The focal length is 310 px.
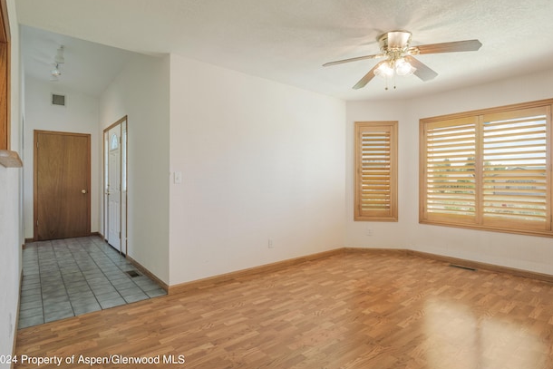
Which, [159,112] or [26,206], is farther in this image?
[26,206]

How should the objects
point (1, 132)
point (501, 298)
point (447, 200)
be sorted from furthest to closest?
point (447, 200), point (501, 298), point (1, 132)

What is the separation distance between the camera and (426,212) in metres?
5.10

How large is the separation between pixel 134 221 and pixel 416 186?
14.8 feet

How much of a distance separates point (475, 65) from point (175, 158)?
3.75 meters

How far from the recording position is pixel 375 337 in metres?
2.50

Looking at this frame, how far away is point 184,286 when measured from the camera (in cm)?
348

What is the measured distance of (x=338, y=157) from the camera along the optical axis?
210 inches

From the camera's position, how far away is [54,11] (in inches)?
101

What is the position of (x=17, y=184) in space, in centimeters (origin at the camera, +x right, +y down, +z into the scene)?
(-238, 0, 281)

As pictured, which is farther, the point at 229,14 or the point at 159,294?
the point at 159,294

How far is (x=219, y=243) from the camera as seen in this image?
382 centimetres

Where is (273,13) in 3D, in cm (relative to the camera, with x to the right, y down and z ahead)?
(-3, -143, 255)

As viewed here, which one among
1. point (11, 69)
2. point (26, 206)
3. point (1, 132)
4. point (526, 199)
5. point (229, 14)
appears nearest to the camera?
point (1, 132)

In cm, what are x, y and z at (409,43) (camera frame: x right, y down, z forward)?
(129, -138, 299)

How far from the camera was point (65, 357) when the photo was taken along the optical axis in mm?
2181

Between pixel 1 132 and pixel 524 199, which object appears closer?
pixel 1 132

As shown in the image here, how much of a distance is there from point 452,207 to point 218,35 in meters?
4.18

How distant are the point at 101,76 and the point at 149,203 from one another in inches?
114

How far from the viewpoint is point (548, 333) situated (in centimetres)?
259

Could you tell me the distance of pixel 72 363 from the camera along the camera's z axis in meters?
2.12

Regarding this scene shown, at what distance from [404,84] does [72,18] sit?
4.06 m

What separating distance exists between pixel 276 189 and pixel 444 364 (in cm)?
282
